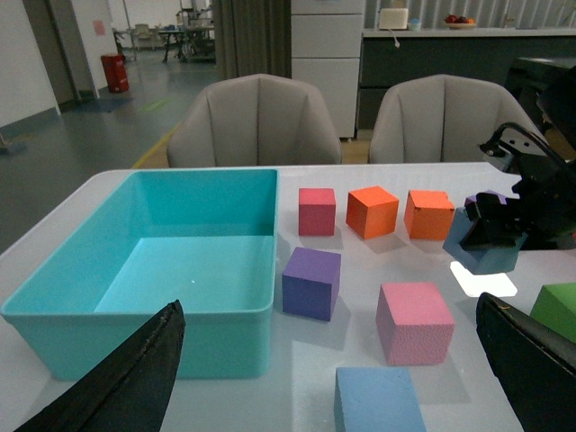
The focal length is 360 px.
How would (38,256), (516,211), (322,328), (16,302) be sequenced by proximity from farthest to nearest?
(38,256)
(322,328)
(516,211)
(16,302)

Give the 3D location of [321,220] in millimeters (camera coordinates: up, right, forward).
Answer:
(2, 55, 577)

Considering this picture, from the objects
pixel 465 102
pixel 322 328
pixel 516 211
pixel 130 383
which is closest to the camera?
pixel 130 383

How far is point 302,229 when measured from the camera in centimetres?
58.9

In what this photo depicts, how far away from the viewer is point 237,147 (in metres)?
1.067

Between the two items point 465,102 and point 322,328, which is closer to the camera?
point 322,328

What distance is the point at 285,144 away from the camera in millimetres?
1043

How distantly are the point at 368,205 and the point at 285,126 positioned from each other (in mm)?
555

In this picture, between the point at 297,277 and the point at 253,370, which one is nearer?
the point at 253,370

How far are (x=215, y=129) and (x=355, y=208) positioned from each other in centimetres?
61.5

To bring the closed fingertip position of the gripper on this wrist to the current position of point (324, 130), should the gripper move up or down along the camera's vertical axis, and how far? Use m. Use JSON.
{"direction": "up", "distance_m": 0.267}

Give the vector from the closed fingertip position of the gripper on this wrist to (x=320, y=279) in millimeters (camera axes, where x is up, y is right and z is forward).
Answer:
(-43, 28, 299)

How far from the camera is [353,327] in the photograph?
422 millimetres

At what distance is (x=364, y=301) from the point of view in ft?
1.513

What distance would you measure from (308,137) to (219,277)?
595 millimetres

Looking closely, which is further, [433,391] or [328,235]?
[328,235]

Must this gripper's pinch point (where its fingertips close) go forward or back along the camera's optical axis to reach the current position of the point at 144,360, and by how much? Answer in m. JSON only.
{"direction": "back", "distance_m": 0.024}

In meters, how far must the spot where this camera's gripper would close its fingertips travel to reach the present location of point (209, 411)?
0.293

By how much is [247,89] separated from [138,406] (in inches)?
41.85

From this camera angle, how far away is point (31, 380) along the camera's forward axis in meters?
0.366

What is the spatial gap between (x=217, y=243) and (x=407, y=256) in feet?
0.974

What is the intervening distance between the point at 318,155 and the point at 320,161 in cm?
1.9

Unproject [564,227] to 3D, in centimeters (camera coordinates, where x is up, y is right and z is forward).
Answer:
(-0.5, 24.9, 32.0)

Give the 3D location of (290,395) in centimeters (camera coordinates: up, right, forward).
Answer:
(-16.9, 0.3, 34.8)

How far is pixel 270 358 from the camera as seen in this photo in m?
0.386

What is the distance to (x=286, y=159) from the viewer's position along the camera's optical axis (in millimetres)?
1054

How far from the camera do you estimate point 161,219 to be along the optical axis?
0.616 meters
